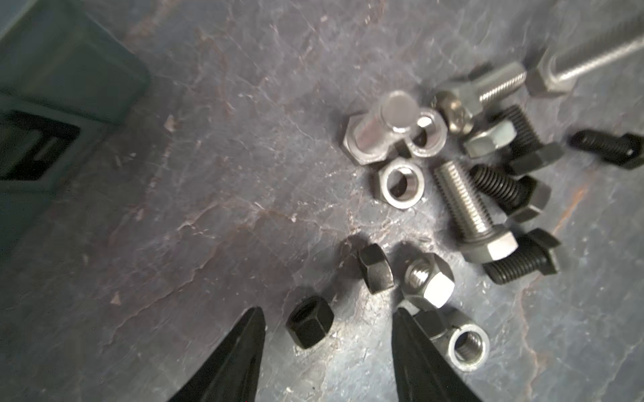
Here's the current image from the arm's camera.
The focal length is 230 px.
To point right at the silver nut @ x=401, y=178, I need to shift 4.4 centimetres right and 3.9 centimetres up.
The approach-axis offset between the TCP and the silver screw @ x=488, y=242 is 2.5 centimetres.
Seen from the hand camera, aiming at the silver screw @ x=488, y=242 calls for a shift up.
The distance from the fingertips to the black nut @ x=309, y=321 is 1.2 centimetres.
The silver nut @ x=401, y=178 lies ahead of the gripper tips, along the gripper axis, by 5.5 centimetres.
